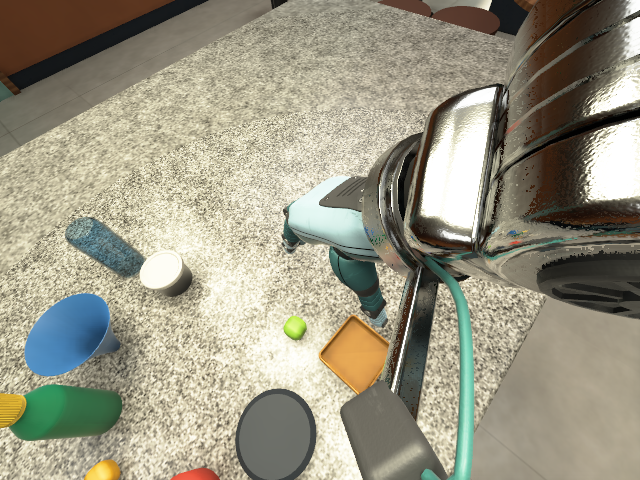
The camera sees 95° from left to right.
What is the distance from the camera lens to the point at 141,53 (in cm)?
290.5

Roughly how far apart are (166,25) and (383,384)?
13.947 ft

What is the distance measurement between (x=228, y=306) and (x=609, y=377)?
5.264 feet

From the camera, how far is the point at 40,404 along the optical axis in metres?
0.341

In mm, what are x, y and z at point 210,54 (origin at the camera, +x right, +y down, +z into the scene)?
(-369, -625, 991)

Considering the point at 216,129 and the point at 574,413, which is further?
the point at 574,413

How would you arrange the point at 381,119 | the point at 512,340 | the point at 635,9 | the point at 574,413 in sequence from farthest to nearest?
the point at 574,413, the point at 381,119, the point at 512,340, the point at 635,9

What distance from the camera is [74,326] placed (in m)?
0.461

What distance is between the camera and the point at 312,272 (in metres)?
0.551

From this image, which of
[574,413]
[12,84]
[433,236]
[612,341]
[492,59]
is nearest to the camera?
[433,236]

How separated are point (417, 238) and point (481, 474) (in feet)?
4.737

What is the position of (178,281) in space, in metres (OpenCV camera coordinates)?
(-0.249, 0.073, 0.517)

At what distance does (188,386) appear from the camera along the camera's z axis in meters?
0.463

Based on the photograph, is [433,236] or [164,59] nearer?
[433,236]

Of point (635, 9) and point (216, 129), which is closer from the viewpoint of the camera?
point (635, 9)

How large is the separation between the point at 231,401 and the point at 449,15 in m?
2.352

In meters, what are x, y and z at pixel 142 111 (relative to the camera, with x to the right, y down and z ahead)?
(-0.513, -0.371, 0.849)

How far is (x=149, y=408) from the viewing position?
0.451 meters

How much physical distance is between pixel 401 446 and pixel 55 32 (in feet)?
13.319

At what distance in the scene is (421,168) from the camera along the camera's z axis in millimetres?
99

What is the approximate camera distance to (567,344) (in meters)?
1.301

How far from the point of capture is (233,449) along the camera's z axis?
417 millimetres

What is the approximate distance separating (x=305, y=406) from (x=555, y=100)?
18.26 inches
